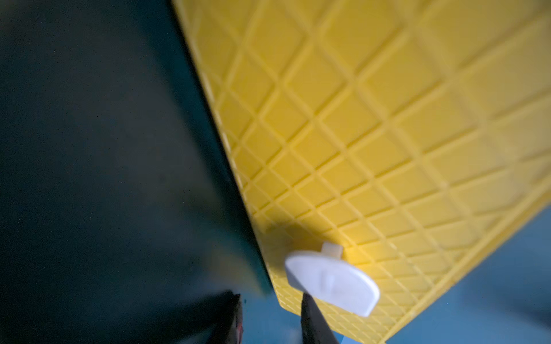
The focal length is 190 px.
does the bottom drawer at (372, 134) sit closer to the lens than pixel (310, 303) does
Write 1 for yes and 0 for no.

1

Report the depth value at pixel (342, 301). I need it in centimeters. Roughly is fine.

I'd estimate 8 cm.

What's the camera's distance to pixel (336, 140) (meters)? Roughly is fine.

The depth is 0.05 m.

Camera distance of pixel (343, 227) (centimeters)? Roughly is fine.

7 cm, roughly.

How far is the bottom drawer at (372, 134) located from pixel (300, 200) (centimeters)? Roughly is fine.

Roughly 3 cm in a straight line.

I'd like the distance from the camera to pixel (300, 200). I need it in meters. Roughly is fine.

0.07 m or so.

